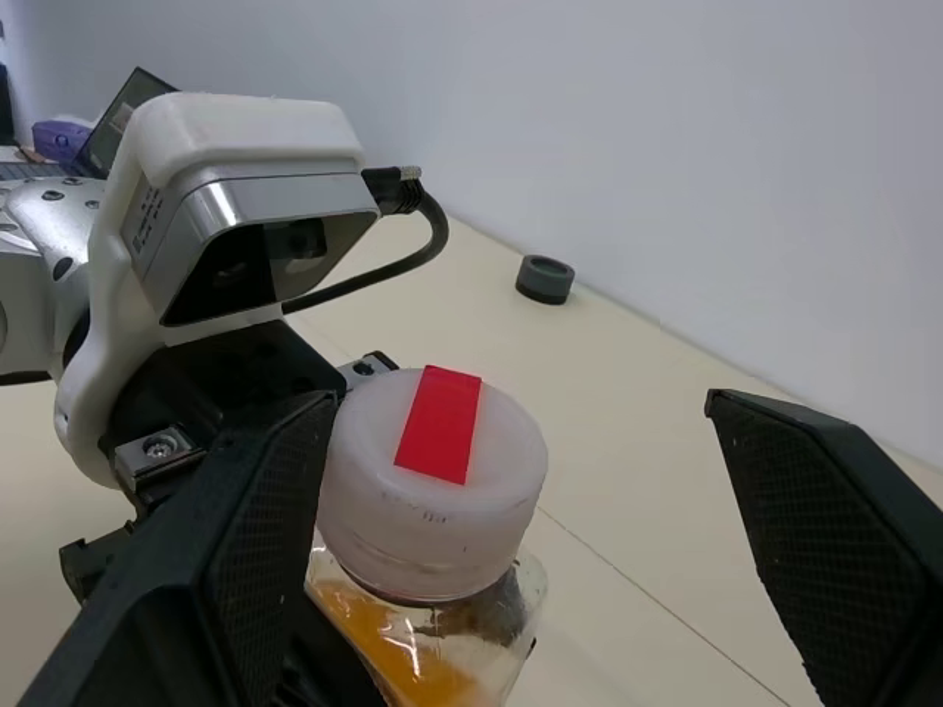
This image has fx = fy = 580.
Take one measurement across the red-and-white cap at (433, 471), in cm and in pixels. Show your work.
True size: about 4.5 cm
Endpoints: (402, 597), (458, 375)
Apparent size = sqrt((458 - 402)^2 + (597 - 375)^2) = 229 px
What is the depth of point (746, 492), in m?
0.092
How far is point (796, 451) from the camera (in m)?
0.078
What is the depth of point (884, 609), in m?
0.062
